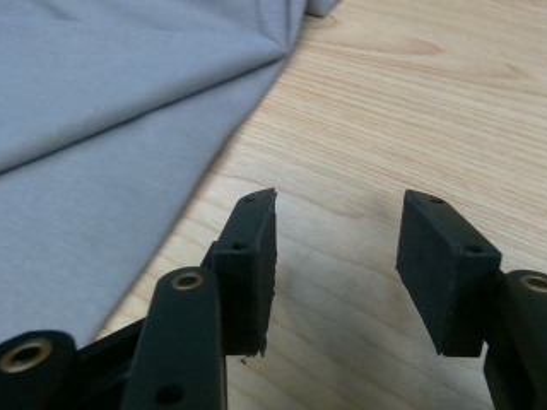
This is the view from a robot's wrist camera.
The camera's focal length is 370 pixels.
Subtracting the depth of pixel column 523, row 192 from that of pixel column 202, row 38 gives 0.048 meters.
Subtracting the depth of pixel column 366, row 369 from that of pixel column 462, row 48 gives 0.060 meters.
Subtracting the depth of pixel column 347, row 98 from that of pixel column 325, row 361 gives -0.048 meters.
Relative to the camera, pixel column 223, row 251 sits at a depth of 0.072 meters.
